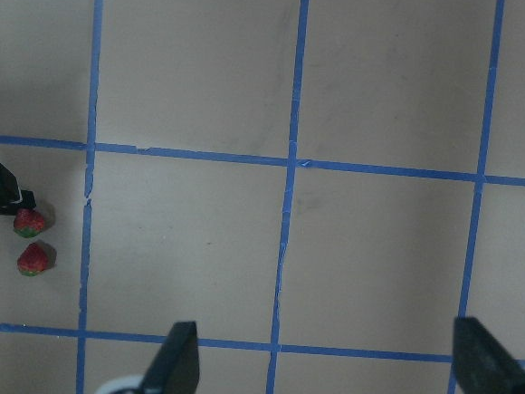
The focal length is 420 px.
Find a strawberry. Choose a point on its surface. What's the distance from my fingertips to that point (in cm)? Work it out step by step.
Where the fingertips would meet: pixel (322, 329), depth: about 16.0 cm
Strawberry: pixel (29, 222), depth: about 49.2 cm
Forward = object depth - fingertip depth = 49.2 - 16.0 = 33.2 cm
Right of the fingertips: about -31.9 cm
Down from the fingertips: about -0.6 cm
Total distance = sqrt(forward^2 + right^2 + down^2) = sqrt(33.2^2 + (-31.9)^2 + (-0.6)^2) = 46.0 cm
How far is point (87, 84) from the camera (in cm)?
50.2
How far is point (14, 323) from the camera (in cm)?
52.9
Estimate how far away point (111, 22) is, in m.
0.495
